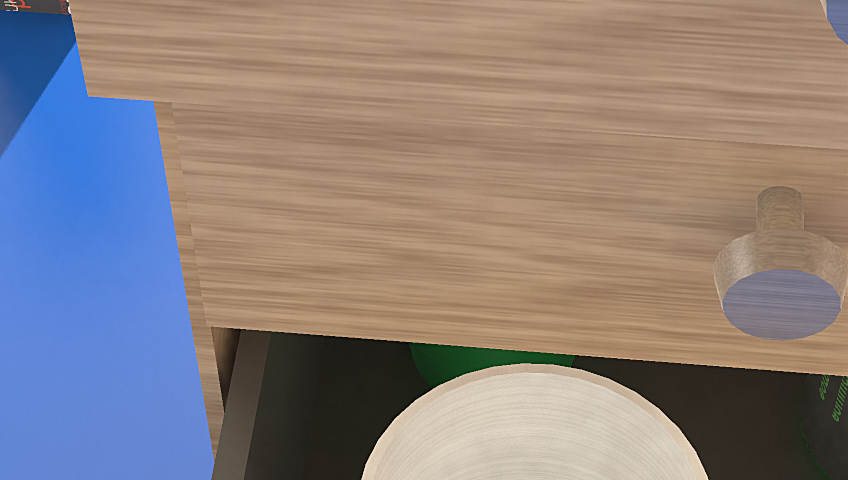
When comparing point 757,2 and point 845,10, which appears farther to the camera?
point 757,2

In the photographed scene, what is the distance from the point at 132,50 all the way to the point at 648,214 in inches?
5.44

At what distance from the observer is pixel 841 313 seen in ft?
1.460

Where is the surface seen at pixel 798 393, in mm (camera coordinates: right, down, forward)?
(118, 48, 619)

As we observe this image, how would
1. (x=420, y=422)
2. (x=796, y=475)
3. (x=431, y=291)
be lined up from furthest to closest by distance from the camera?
1. (x=796, y=475)
2. (x=420, y=422)
3. (x=431, y=291)

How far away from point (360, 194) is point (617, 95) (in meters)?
0.113

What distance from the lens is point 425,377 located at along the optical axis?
0.620m

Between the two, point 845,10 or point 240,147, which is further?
point 240,147

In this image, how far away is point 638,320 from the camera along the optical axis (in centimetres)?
45.5

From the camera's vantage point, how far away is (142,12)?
0.324m

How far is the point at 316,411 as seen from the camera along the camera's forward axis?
616mm

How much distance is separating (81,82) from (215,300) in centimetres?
45.5

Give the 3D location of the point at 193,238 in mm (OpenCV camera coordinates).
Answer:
(-53, 0, 448)

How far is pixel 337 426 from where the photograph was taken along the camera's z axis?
612 millimetres

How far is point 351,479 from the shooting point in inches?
23.62

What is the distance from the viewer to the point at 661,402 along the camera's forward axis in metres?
0.617

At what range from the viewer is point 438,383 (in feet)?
2.012

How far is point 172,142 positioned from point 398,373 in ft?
0.660

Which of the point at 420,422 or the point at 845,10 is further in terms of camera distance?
the point at 420,422

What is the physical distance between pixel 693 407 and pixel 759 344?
0.161 meters

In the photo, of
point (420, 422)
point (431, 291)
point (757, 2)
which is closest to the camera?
point (757, 2)

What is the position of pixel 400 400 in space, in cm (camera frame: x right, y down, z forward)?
(-0.7, 5.1, 61.8)

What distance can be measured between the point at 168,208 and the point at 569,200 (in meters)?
0.451
